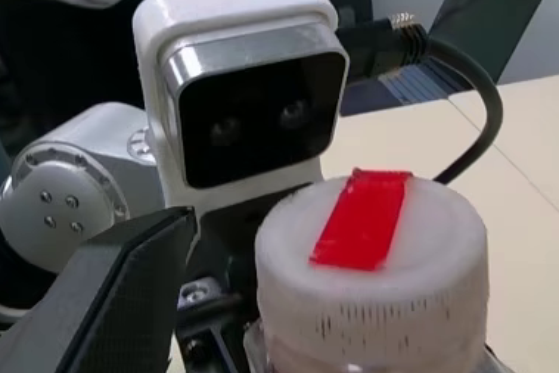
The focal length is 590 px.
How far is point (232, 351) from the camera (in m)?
0.148
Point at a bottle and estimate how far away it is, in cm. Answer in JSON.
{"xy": [366, 335], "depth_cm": 8.1}
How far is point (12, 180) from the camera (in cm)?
22.8
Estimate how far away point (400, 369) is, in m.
0.084
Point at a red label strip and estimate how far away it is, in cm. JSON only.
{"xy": [357, 235], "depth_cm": 9.0}
